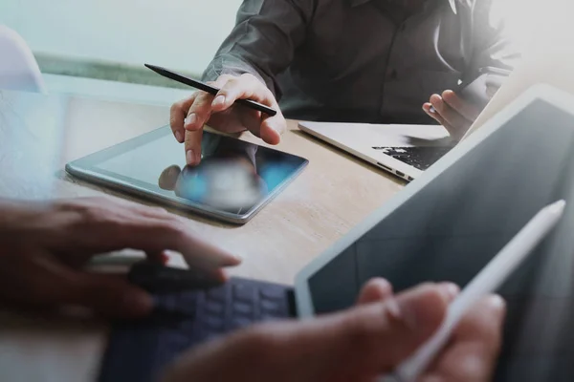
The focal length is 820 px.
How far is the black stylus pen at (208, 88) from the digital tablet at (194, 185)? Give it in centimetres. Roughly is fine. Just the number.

16

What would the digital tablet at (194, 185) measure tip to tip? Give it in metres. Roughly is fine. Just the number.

0.20

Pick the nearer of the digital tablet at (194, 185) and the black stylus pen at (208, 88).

digital tablet

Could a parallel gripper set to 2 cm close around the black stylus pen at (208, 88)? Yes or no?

yes

